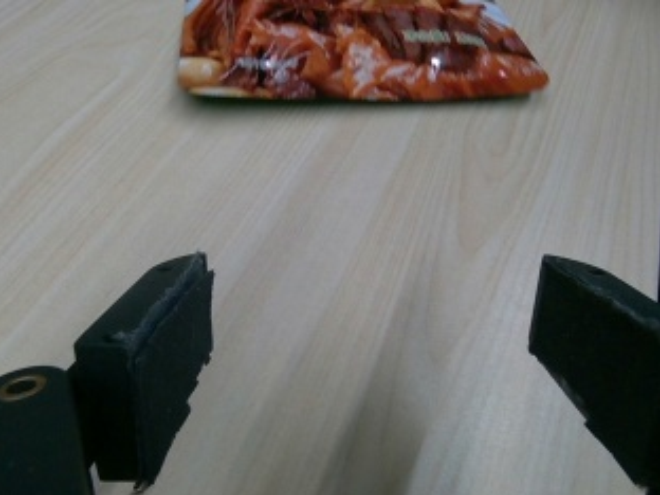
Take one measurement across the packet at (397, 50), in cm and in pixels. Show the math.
Actual size ≈ 15.4 cm
Edges: (180, 50), (529, 50)
Apparent size = 529 − 180 = 349 px
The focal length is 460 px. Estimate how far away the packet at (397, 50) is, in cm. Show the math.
Distance = focal length × actual size / apparent size = 460 × 15.4 / 349 = 20.3 cm
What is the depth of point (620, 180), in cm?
19.1
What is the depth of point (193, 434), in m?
0.128
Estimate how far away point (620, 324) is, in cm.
7.4
